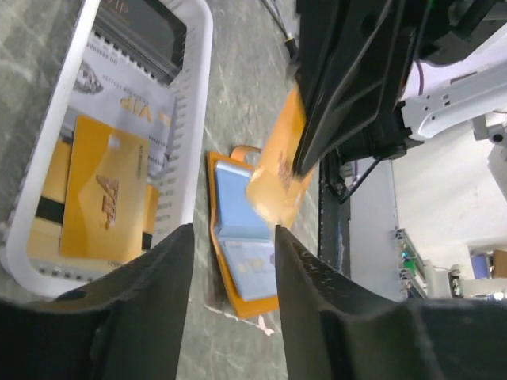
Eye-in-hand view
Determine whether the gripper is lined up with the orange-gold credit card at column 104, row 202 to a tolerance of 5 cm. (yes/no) No
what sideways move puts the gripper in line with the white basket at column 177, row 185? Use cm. Approximately 4.5 cm to the left.
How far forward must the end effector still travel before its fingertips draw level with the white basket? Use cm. 7.8 cm in the pointing direction.
